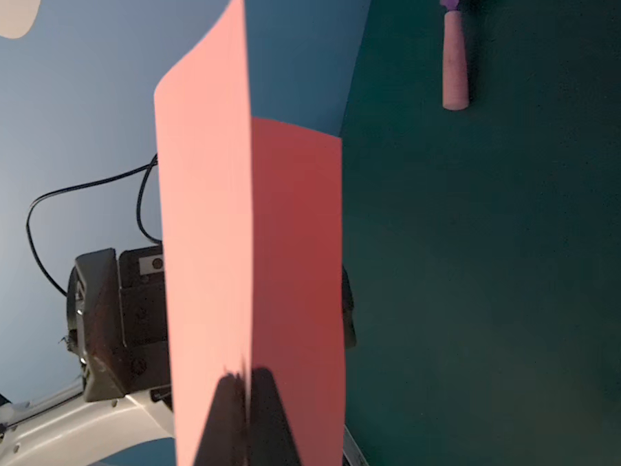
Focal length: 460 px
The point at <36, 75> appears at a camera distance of 62.3cm.
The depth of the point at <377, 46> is 69.7cm.
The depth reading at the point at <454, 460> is 50.5cm.
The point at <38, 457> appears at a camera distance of 35.2cm.
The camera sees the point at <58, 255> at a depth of 71.6cm.
